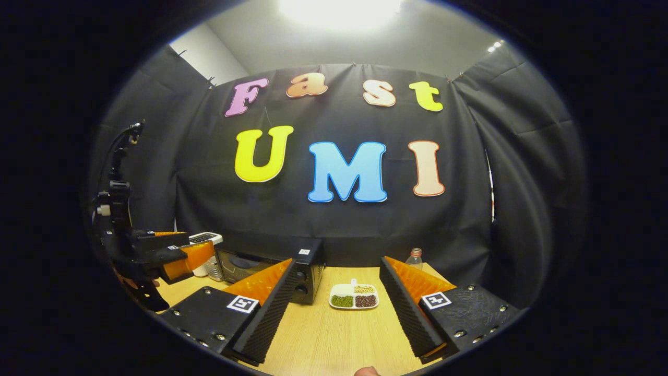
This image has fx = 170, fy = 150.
Looking through the camera, the point at (349,119) is about 71.6 cm away.
From the viewpoint of this photo, the point at (392,123) is 70.6 cm away.
Along the camera's viewing axis, the point at (395,256) is 65.7 cm out.
Judging by eye, the point at (198,225) is 73.1 cm from the camera.
Of the two, the point at (449,271) and the point at (193,192), the farther is the point at (193,192).
The point at (392,123) and the point at (349,119) are 21.0 cm apart.
